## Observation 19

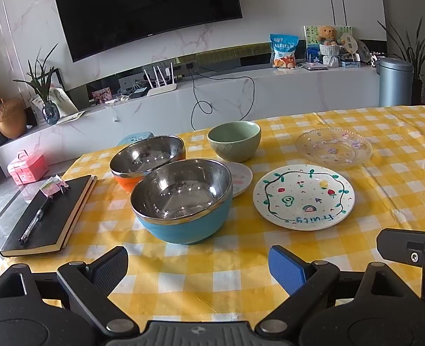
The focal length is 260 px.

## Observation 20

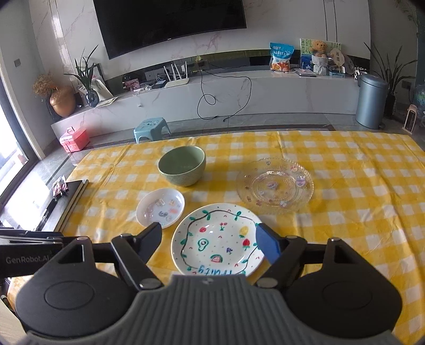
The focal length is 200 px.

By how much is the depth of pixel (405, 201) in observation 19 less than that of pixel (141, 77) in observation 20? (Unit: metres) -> 1.306 meters
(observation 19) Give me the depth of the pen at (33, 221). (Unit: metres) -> 0.367 meters
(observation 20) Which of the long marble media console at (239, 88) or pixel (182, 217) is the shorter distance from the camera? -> pixel (182, 217)
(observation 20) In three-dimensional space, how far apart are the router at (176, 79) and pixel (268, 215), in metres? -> 1.524 meters
